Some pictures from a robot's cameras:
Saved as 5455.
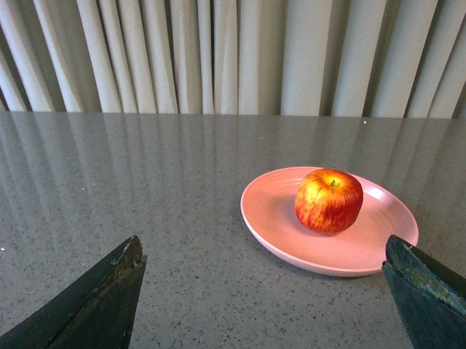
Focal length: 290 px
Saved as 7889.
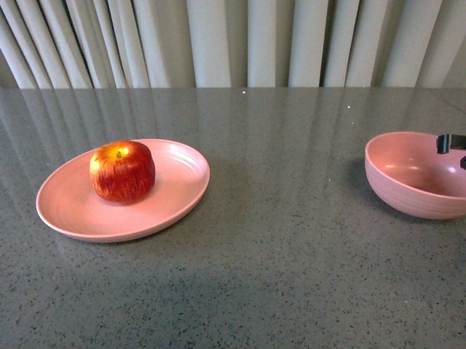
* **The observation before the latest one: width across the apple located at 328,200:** 6.6 cm
